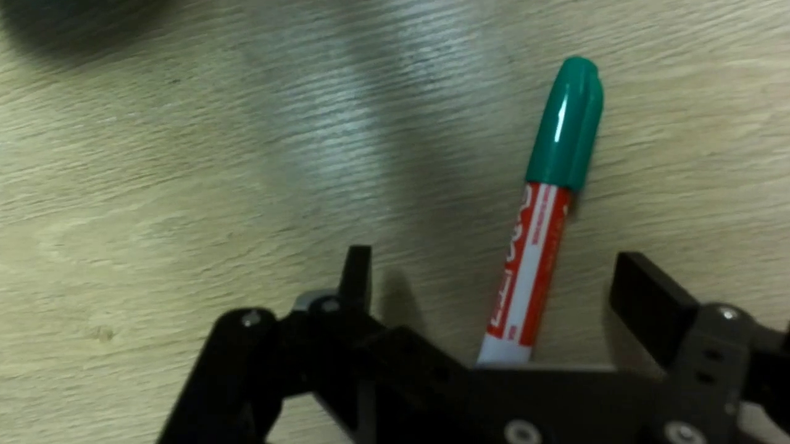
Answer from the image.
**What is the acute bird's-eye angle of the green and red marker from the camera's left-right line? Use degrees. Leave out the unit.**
76

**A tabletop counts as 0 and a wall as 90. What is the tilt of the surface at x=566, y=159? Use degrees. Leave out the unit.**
9

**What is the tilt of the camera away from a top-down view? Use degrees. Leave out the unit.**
7

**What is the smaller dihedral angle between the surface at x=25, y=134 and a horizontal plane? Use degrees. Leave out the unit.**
0

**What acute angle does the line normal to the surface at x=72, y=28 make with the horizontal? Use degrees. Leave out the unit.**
88

